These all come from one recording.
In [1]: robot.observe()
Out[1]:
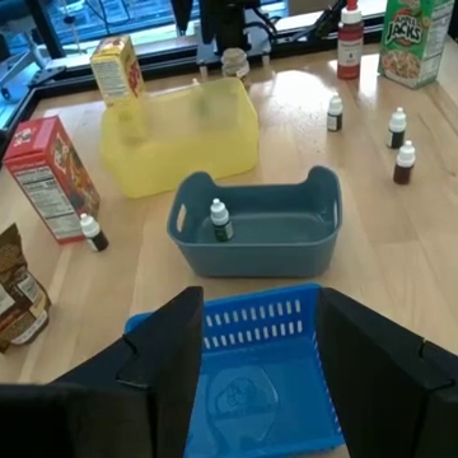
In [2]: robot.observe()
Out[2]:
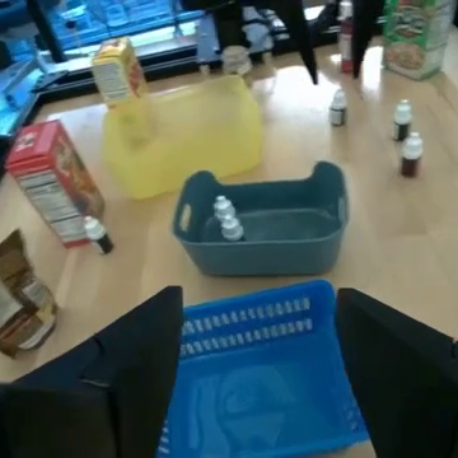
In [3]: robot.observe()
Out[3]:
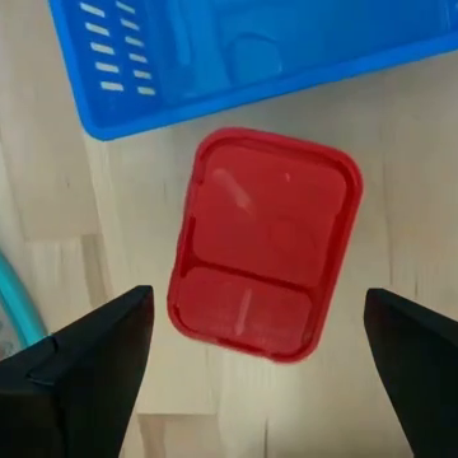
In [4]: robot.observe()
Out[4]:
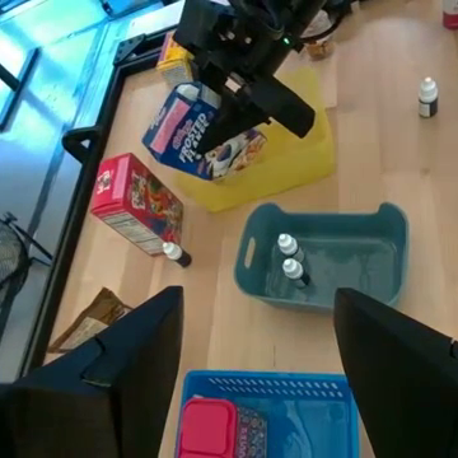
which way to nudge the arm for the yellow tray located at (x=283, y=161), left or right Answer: Right
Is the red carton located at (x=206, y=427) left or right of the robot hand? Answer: Left
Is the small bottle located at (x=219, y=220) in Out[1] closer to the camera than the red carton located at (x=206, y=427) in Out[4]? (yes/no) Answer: No
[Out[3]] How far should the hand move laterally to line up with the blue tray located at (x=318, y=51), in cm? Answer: 3.2 centimeters to the right
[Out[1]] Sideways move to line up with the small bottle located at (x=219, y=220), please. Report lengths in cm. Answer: 1.2 centimeters to the left
